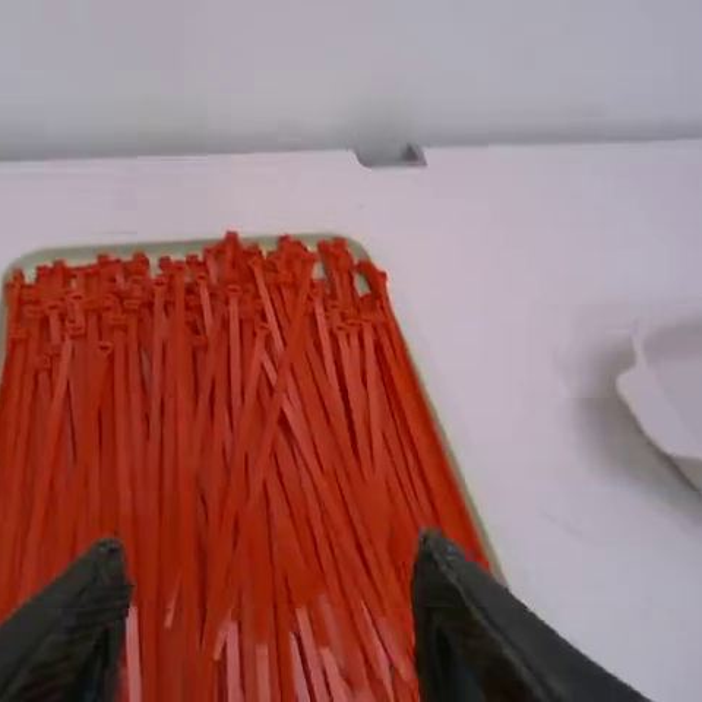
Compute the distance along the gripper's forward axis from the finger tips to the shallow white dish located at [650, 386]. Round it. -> Around 22 centimeters forward.
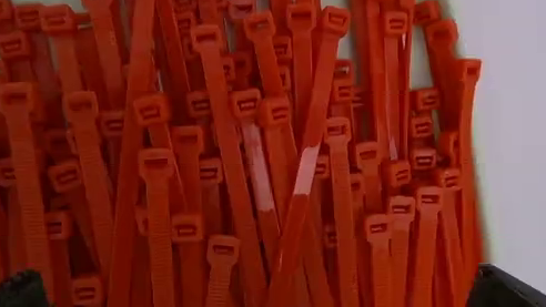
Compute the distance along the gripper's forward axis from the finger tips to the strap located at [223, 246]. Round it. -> Around 3 centimeters forward.
